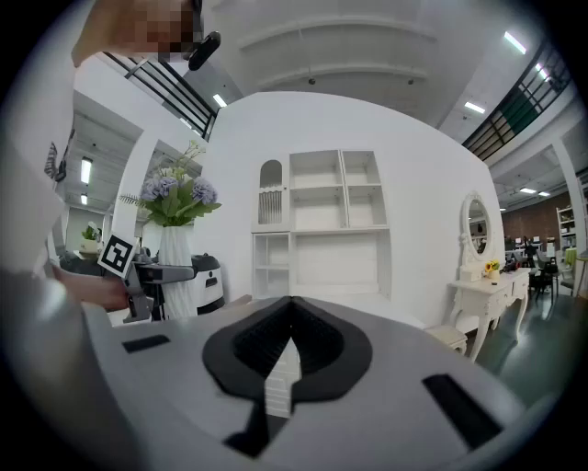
### Of point <221, 260> and point <269, 174>, which one is farther from the camera? Return JSON.
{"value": "point <221, 260>"}

### Of point <196, 247> and point <403, 255>, which one is farther from the camera? Return JSON.
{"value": "point <196, 247>"}

### Of point <211, 166> and point <257, 201>, which one is farther from the camera? Return JSON.
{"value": "point <211, 166>"}

### I'd like the distance from the camera to point <369, 167>. Report lengths in centimeters. Return JSON.
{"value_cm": 103.2}

### Estimate, in the real 3D scene, the distance from point <269, 174> to point <211, 166>. Report lengths in centimeters. Return JSON.
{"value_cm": 127.3}

### Could you work out the distance between point <196, 247> and point <257, 201> (centimeters)? Return JSON.
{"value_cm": 121.7}

